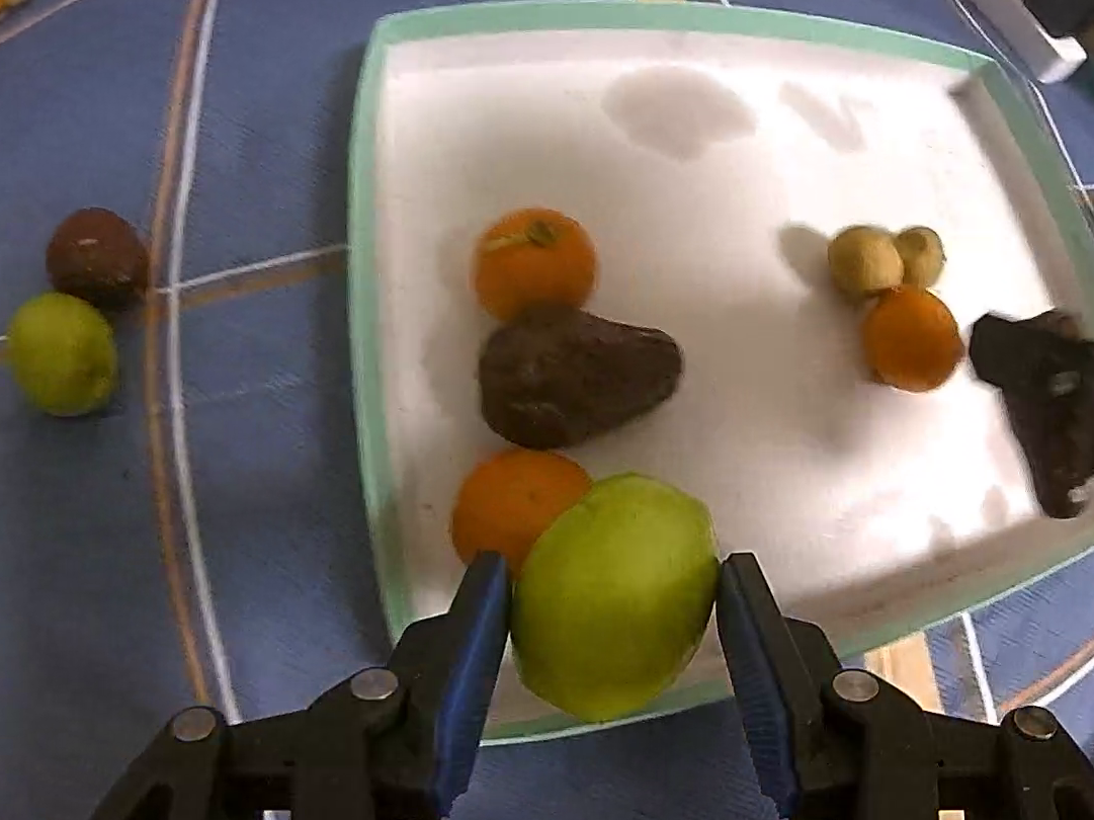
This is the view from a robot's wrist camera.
**Question:** For a two-finger grasp, how wide is the green fruit at [615, 592] in meters? Answer in JSON.
**Answer:** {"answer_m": 0.037}

**Question:** At what distance from the camera does the green fruit at [615, 592] appear in meters? Answer in JSON.
**Answer:** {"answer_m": 0.107}

**Question:** What's the spatial distance between the tray at [710, 140] and the green fruit at [615, 592] in meters? Answer in JSON.
**Answer:** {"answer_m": 0.177}

